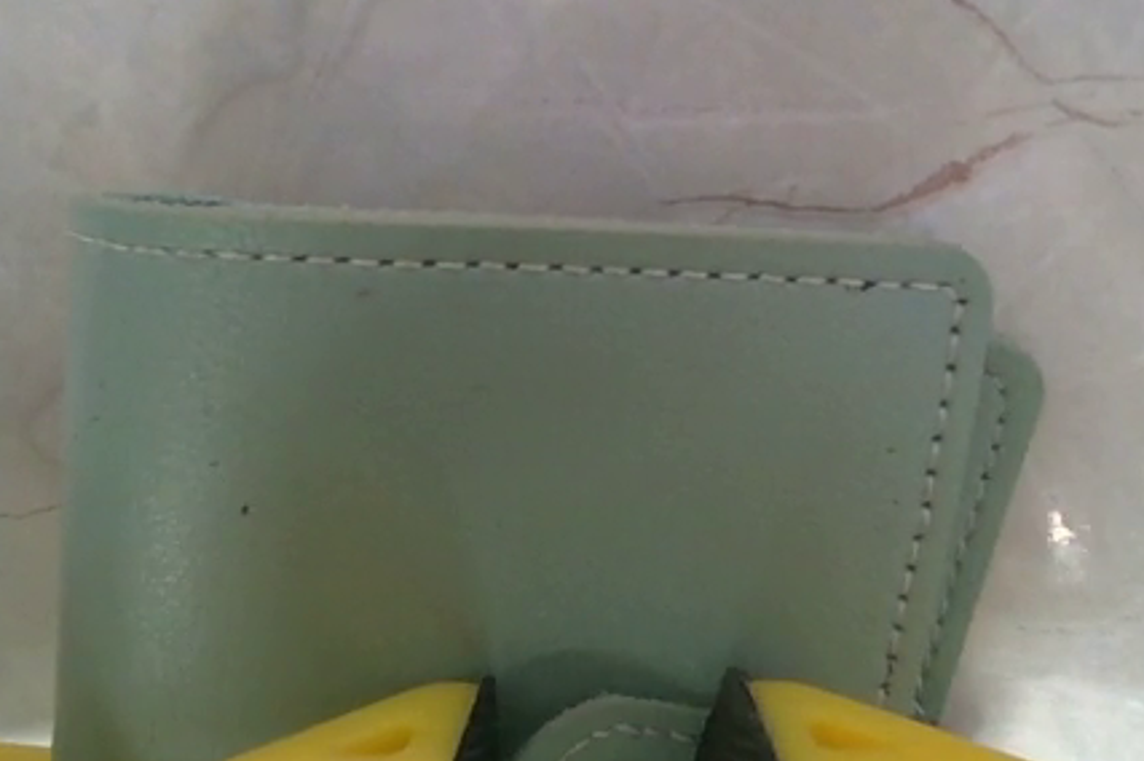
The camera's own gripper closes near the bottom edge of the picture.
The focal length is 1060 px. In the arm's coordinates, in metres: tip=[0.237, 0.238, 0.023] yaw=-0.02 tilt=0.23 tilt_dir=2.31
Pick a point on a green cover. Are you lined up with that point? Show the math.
Green cover: pixel (531, 470)
Going straight down, the gripper lands at: (614, 726)
Error right in the image ≈ -0.006 m
Error up in the image ≈ 0.025 m
Image right, in the arm's axes = (cos(yaw), sin(yaw)) = (cos(-0.02), sin(-0.02)) = (1.000, -0.020)
Image up, in the arm's axes = (-sin(yaw), cos(yaw)) = (0.020, 1.000)
Move = error right × image right + error up × image up = -0.006 × (1.000, -0.020) + 0.025 × (0.020, 1.000) = (-0.005, 0.025) m
Goal = tip + move = (0.237, 0.238) + (-0.005, 0.025) = (0.232, 0.263) m
Length of the move = √((-0.005)² + 0.025²) = 0.025 m
Lined up (within 0.02 m)? 0.025 ≥ 0.02, so no
